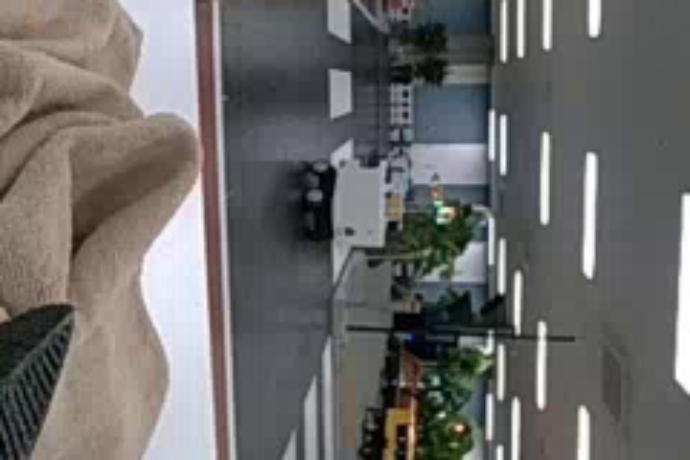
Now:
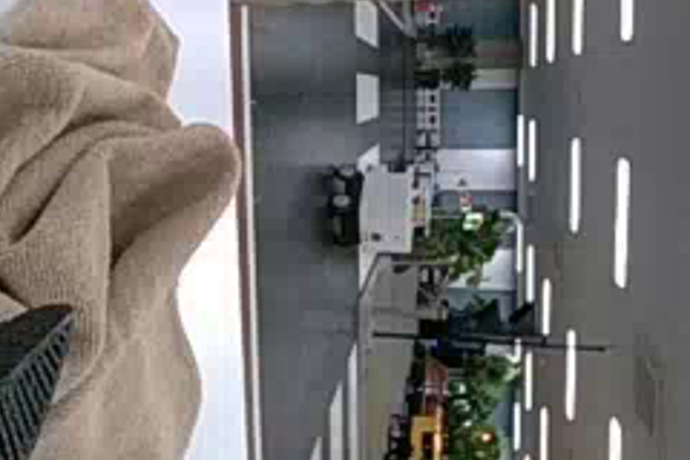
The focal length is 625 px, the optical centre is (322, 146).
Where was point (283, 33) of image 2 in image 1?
[255, 28]
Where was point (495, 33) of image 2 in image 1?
[467, 29]
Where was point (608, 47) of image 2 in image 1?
[576, 43]
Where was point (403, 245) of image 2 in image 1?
[377, 240]
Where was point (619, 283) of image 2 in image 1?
[587, 274]
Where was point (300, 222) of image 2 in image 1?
[273, 217]
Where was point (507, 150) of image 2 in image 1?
[479, 145]
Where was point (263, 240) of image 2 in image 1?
[235, 235]
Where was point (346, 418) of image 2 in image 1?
[321, 412]
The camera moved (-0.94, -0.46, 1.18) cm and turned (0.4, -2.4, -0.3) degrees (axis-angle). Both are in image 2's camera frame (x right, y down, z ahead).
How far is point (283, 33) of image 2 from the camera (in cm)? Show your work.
Match in image 1: (255, 28)
Lens distortion: small
Corrected for the turn = (255, 28) rotated by (-0.4, 2.4, 0.3) degrees = (282, 33)
Parallax in x = 282 - 283 = -1 px, too small to triangulate
Depth ≈ 391.5 cm
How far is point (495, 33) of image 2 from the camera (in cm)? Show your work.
Match in image 1: (467, 29)
Lens distortion: small
Corrected for the turn = (467, 29) rotated by (-0.4, 2.4, 0.3) degrees = (495, 33)
Parallax in x = 495 - 495 = 0 px, too small to triangulate
Depth ≈ 944.0 cm
